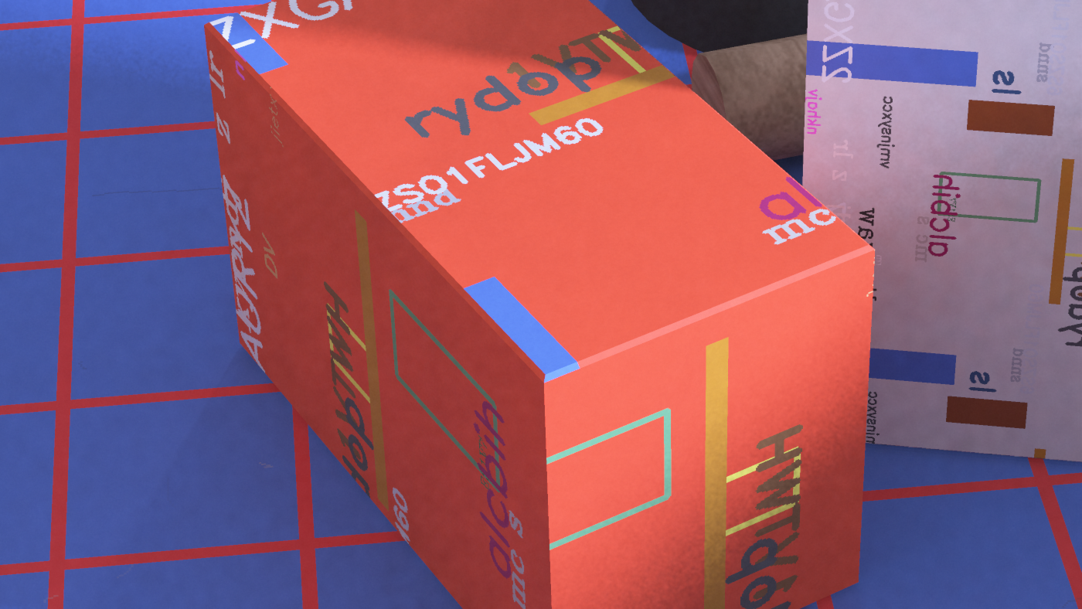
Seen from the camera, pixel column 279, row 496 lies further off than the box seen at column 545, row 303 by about 8.0 cm.
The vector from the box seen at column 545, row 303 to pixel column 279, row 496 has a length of 10.1 cm.
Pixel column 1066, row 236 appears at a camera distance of 54.7 cm.
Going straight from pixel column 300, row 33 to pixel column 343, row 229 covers 4.4 cm.
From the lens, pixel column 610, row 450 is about 50.1 cm away.
